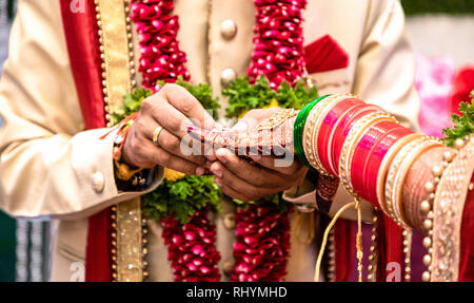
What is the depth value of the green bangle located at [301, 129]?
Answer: Its depth is about 90.2 cm.
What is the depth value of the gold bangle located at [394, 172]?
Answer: Its depth is about 77.7 cm.
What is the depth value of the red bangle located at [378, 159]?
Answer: Its depth is about 79.2 cm.
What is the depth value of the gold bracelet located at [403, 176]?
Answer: Its depth is about 77.1 cm.
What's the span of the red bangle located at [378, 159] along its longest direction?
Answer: Roughly 6.6 cm.
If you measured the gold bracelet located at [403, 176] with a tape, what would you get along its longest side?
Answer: around 6.7 cm
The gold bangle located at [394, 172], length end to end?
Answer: I'd put the gold bangle located at [394, 172] at 6.8 cm.
